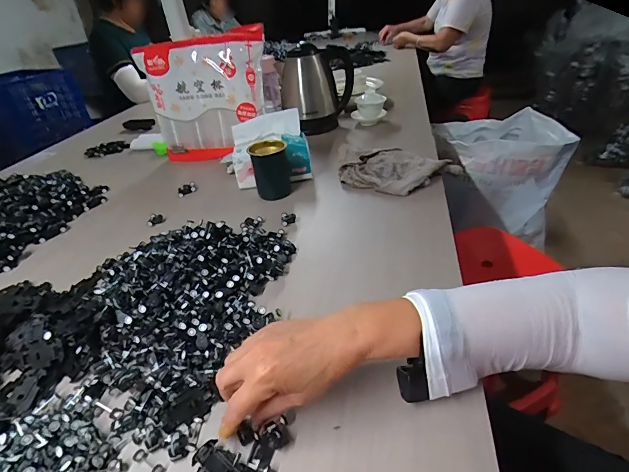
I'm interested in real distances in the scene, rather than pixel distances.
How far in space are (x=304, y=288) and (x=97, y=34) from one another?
1.618 meters

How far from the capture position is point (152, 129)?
4.109 ft

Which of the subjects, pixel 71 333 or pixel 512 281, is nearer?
pixel 512 281

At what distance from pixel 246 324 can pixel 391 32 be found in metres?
2.248

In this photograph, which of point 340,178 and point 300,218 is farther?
point 340,178

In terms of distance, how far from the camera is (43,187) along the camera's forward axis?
0.810 metres

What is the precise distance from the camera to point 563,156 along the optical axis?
1.032 metres

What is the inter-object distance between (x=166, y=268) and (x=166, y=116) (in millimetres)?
578

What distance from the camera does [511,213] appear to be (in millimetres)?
1083

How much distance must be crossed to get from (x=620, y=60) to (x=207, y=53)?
2298 mm

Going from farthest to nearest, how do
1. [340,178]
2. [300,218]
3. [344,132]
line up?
[344,132] > [340,178] > [300,218]

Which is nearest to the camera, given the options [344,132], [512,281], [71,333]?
[512,281]

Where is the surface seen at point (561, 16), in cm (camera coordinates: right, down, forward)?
(143.7, -127.6, 216.2)

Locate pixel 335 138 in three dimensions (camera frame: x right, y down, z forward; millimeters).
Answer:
(58, -269, 1026)

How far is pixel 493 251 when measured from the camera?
0.935 m

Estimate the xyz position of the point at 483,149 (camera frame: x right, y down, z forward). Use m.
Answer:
(0.469, -0.239, 1.033)

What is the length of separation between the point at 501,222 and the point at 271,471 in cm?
98.3

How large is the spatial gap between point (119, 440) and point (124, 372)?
78 mm

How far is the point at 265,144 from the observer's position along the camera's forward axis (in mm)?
743

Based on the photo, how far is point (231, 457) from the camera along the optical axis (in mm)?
337

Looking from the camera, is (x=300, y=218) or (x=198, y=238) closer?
(x=198, y=238)

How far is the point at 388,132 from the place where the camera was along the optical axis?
1.012 meters

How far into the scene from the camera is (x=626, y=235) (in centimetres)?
153.8
